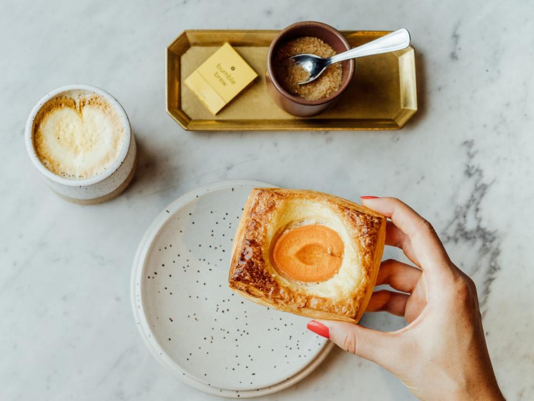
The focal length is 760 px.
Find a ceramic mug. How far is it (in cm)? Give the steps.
Position in the image: (99, 181)
Edges: (49, 92), (112, 197)
Apparent size = √((112 - 49)² + (197 - 92)²) = 122 px
Actual size ≈ 10.2 cm
Depth = focal length · actual size / apparent size = 760 · 10.2 / 122 = 63.5 cm
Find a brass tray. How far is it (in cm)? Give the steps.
Position in the image: (260, 112)
Edges: (168, 81), (415, 94)
Apparent size = √((415 - 168)² + (94 - 81)²) = 247 px
Actual size ≈ 22.8 cm
Depth = focal length · actual size / apparent size = 760 · 22.8 / 247 = 70.2 cm
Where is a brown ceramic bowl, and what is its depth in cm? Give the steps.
Position in the image: (296, 101)
Edges: (292, 113), (322, 23)
Apparent size = √((322 - 292)² + (113 - 23)²) = 95 px
Actual size ≈ 8.4 cm
Depth = focal length · actual size / apparent size = 760 · 8.4 / 95 = 67.2 cm
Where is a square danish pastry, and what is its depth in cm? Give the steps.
Position in the image: (307, 253)
Edges: (234, 238), (377, 267)
Apparent size = √((377 - 234)² + (267 - 238)²) = 146 px
Actual size ≈ 11.2 cm
Depth = focal length · actual size / apparent size = 760 · 11.2 / 146 = 58.3 cm
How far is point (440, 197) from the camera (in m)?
0.726
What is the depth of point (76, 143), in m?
0.632
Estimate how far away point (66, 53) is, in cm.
70.9
